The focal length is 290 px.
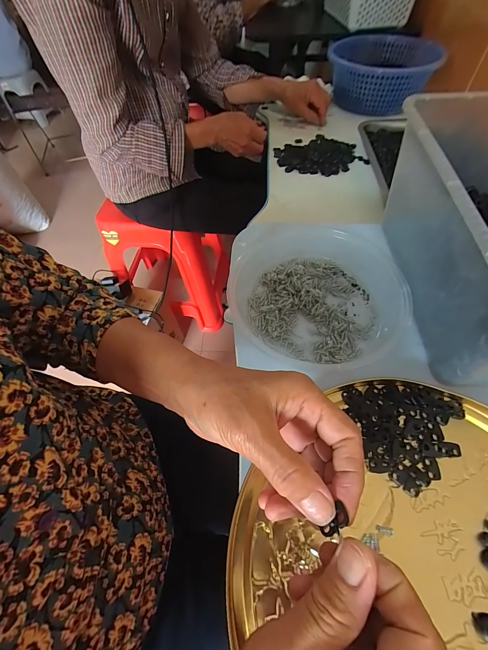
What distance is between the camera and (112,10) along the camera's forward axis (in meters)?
0.48

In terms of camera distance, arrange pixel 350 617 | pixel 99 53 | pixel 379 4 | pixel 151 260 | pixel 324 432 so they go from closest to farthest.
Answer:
pixel 350 617 < pixel 324 432 < pixel 99 53 < pixel 379 4 < pixel 151 260

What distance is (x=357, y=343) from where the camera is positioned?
320mm

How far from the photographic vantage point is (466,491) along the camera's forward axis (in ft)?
0.80

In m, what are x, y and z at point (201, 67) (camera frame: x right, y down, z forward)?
(-0.110, -0.662, 0.733)

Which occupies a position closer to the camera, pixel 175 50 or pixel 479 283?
pixel 479 283

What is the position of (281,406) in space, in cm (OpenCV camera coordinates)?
(2.3, 5.1, 17.8)

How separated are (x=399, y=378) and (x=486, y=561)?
0.15 m

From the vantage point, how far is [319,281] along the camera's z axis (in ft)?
1.18

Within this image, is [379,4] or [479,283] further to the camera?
[379,4]

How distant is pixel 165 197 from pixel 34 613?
723mm

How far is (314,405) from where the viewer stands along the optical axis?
0.18m

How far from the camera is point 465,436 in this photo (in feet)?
0.87

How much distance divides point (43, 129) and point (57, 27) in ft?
7.08

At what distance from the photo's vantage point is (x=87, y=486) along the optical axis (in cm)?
24.0

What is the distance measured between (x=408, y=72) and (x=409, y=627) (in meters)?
0.92

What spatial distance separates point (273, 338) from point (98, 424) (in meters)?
0.20

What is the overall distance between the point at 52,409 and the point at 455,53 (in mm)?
1023

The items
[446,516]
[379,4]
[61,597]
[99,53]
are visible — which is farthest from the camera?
[379,4]

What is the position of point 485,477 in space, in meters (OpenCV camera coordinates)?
(0.210, 0.133, 0.248)

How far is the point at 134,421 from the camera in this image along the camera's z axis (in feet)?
1.21

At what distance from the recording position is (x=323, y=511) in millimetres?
156

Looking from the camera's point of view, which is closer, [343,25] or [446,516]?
[446,516]
